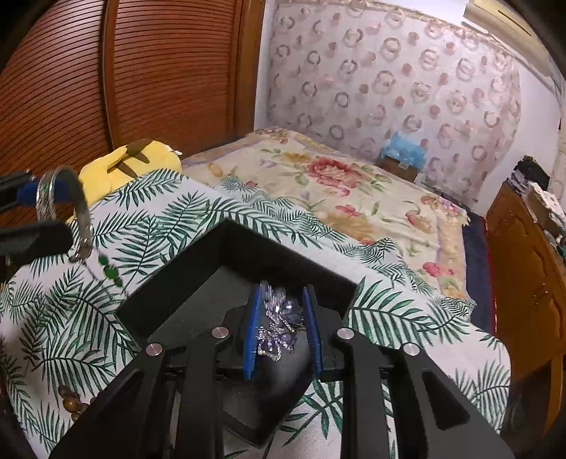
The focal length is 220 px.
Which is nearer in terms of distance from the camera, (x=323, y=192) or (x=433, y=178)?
(x=323, y=192)

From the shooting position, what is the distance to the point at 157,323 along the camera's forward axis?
0.157 metres

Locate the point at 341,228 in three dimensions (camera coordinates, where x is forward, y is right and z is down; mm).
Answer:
(704, 199, -32)

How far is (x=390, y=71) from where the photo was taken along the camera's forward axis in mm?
1197

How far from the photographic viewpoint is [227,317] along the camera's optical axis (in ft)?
0.303

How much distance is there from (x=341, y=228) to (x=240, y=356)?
676mm

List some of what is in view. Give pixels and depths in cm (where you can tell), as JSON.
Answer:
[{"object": "purple rhinestone hair ornament", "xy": [279, 324]}, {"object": "black box", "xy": [247, 247], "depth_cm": 18.9}]

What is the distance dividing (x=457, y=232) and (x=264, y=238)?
1053 mm

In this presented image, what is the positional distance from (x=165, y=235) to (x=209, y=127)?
1.008 m

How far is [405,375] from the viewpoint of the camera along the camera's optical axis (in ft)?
0.177

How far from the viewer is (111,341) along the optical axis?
0.463ft

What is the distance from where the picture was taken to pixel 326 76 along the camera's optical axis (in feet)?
4.850

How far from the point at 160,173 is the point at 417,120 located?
1.870 meters

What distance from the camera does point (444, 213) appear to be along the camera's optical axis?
882 millimetres

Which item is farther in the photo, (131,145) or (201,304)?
(131,145)

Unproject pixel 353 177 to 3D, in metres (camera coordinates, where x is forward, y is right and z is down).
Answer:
(1.005, 0.354, -0.301)

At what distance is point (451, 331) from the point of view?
172 mm

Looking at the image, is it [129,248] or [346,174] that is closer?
[129,248]
